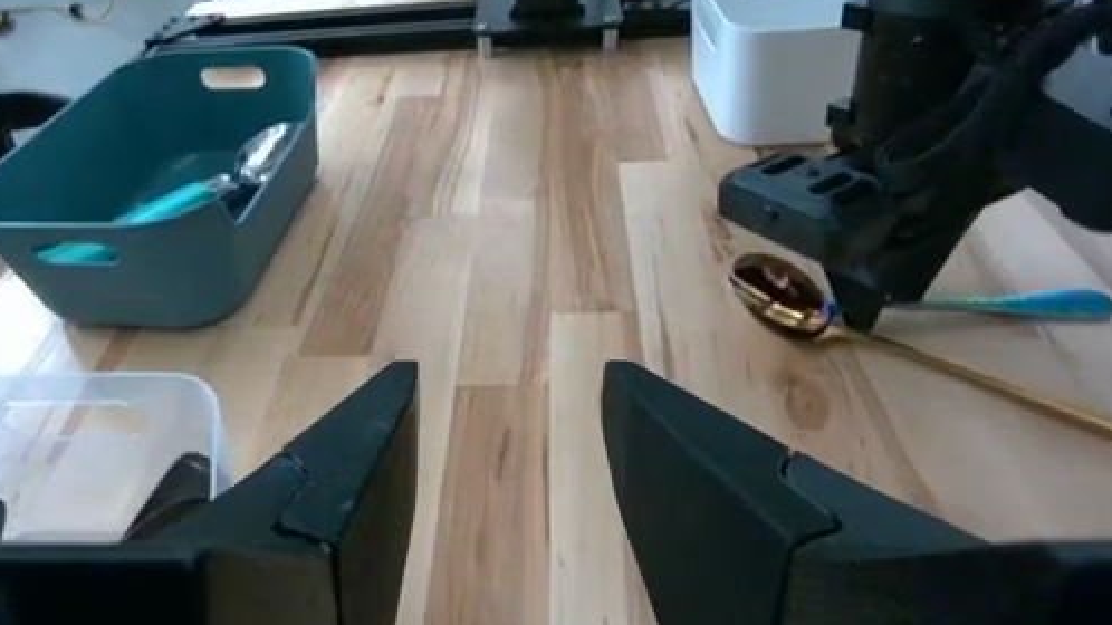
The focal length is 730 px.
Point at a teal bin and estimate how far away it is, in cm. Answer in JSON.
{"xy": [148, 137], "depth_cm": 50.9}
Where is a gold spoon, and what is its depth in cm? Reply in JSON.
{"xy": [778, 293], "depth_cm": 34.8}
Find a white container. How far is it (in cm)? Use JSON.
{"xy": [59, 443], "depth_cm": 33.7}
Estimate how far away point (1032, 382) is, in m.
0.30
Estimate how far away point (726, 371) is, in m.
0.33
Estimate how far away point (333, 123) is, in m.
0.56
